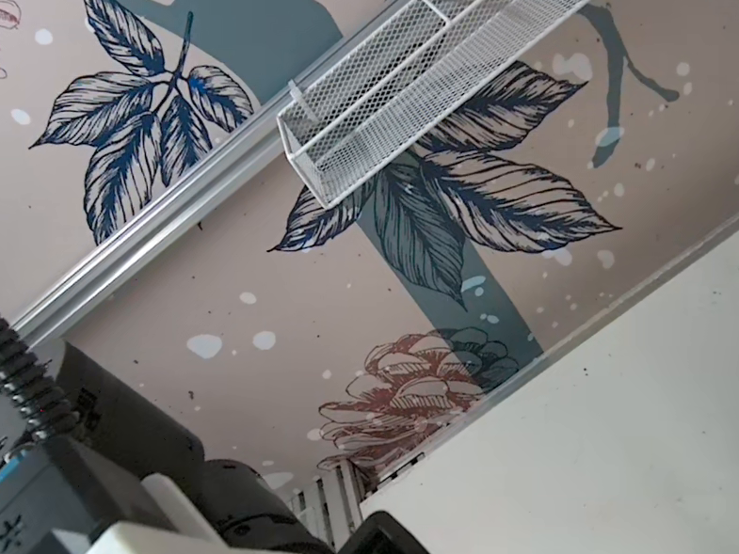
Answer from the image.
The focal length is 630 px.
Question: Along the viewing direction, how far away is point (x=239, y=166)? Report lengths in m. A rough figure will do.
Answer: Roughly 0.56 m

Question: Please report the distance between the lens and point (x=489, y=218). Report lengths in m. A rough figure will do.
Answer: Roughly 0.67 m

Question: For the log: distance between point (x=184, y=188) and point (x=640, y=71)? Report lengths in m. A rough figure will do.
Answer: Roughly 0.44 m

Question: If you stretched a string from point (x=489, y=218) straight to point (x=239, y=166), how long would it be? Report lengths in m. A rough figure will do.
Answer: Roughly 0.26 m

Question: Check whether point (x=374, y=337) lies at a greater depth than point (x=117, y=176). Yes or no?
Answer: Yes

